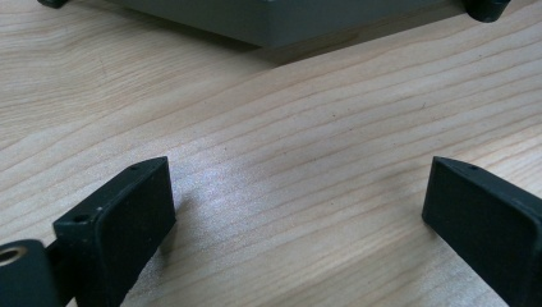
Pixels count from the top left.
Camera-to-pixel x=471, y=198 range in mm? A rough figure will do. 78 millimetres
Tell me the distance from the viewpoint to pixel x=138, y=242. [mm] A rough figure will do. 73 millimetres
Find the depth of pixel x=230, y=108. [mm] A rough figure will do. 150 millimetres
